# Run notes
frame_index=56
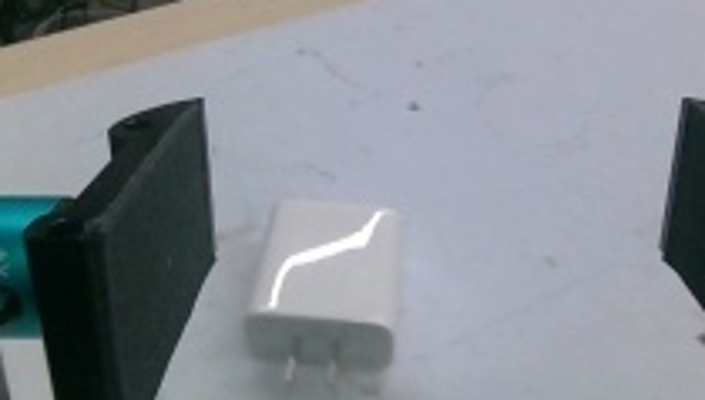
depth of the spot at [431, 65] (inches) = 14.1
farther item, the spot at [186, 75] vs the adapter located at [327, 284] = spot at [186, 75]
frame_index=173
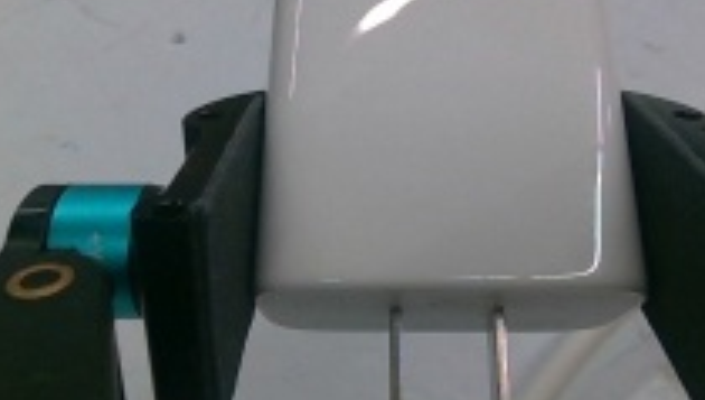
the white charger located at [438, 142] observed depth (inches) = 3.3
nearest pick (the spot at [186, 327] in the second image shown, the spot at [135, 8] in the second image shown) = spot at [186, 327] in the second image shown
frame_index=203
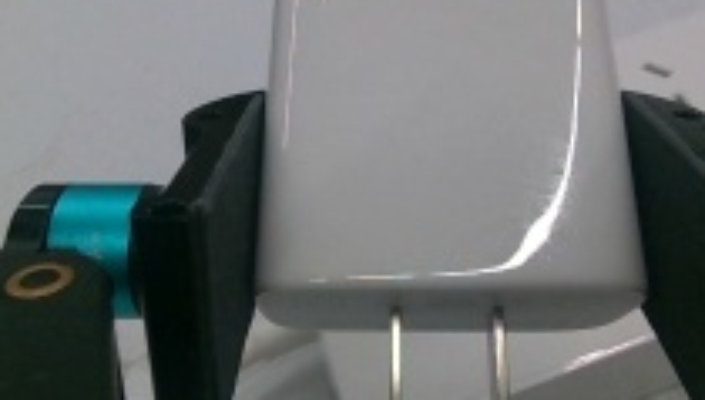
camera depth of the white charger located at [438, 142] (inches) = 3.3
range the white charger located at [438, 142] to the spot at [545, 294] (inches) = 0.8
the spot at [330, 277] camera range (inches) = 3.2
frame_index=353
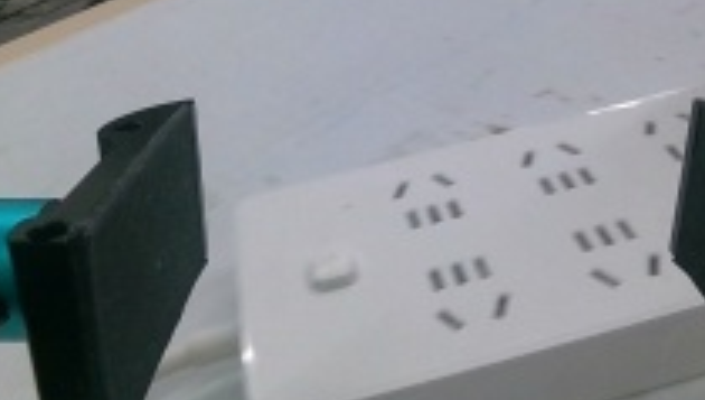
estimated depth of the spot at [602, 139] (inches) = 9.1
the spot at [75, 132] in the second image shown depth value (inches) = 10.2
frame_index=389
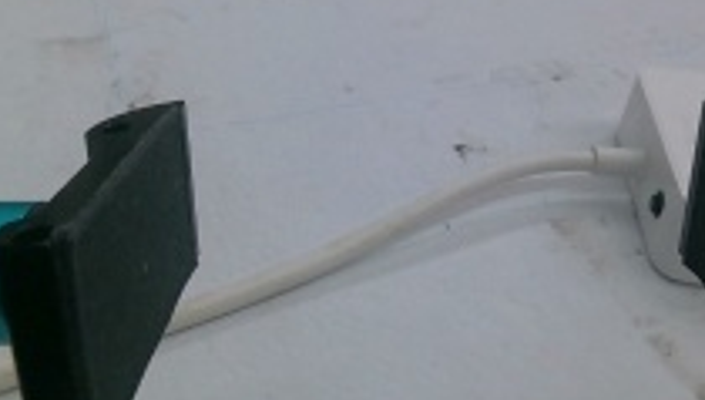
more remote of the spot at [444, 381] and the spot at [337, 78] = spot at [337, 78]
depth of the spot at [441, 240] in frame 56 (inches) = 11.1
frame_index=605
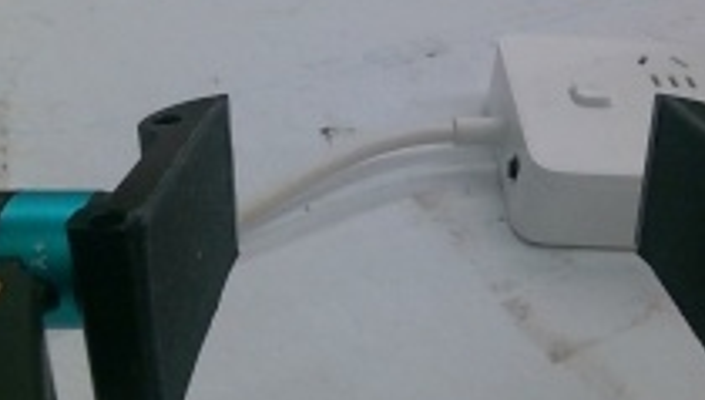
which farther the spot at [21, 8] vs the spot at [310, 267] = spot at [21, 8]
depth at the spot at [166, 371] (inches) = 3.3
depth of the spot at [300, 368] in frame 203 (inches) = 7.9
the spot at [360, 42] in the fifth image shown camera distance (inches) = 13.3
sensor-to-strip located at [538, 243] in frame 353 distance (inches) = 8.0
